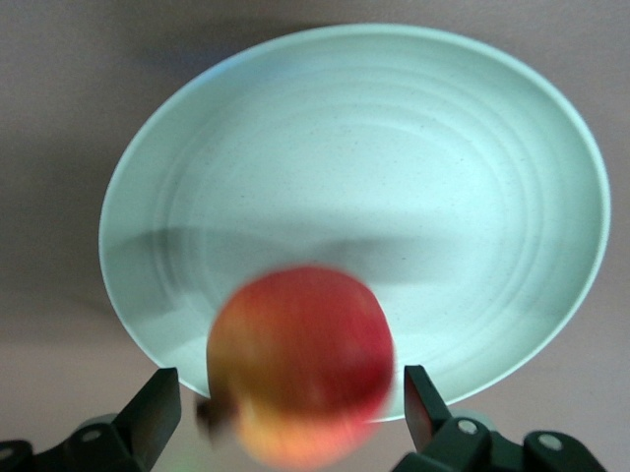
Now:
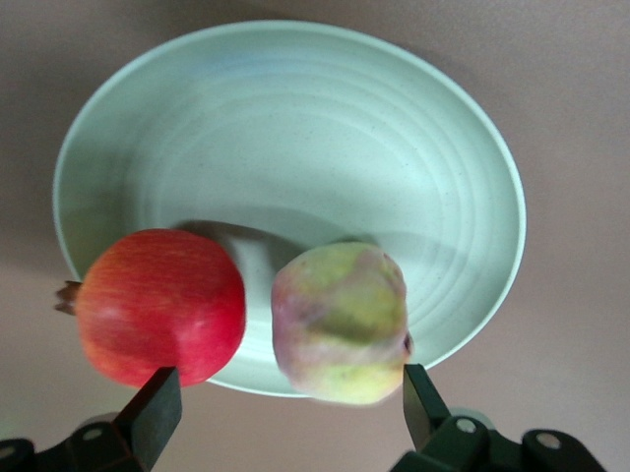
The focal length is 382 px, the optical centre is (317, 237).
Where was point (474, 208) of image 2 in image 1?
[542, 194]
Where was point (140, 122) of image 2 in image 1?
[176, 163]
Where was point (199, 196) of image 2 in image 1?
[244, 229]
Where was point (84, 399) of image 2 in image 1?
hidden
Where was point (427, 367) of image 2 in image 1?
[509, 370]
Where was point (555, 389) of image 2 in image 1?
out of view
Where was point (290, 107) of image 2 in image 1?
[332, 120]
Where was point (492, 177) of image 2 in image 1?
[560, 157]
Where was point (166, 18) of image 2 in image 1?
[191, 49]
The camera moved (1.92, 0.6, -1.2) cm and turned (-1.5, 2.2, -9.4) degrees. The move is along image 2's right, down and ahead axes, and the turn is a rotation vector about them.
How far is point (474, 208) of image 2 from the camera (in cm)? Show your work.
Same point in image 1: (542, 194)
Lens distortion: small
Without the rotation = (542, 194) rotated by (1.5, -2.2, 9.4) degrees = (528, 220)
Disparity in x = 528 - 474 = 54 px
Pixels from centre = 528 - 317 = 211 px
Depth = (focal length * move right - pixels from centre * move ahead) / disparity = (382 * 1.92 - 211 * (-1.2)) / 54 = (733.44 - (-253.2)) / 54 = 986.64 / 54 = 18.3 cm
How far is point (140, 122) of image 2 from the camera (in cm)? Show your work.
Same point in image 1: (176, 163)
Lens distortion: small
Without the rotation = (176, 163) rotated by (1.5, -2.2, 9.4) degrees = (173, 128)
Disparity in x = 173 - 140 = 33 px
Pixels from centre = 173 - 317 = -144 px
Depth = (focal length * move right - pixels from centre * move ahead) / disparity = (382 * 1.92 - (-144) * (-1.2)) / 33 = (733.44 - 172.8) / 33 = 560.64 / 33 = 17.0 cm
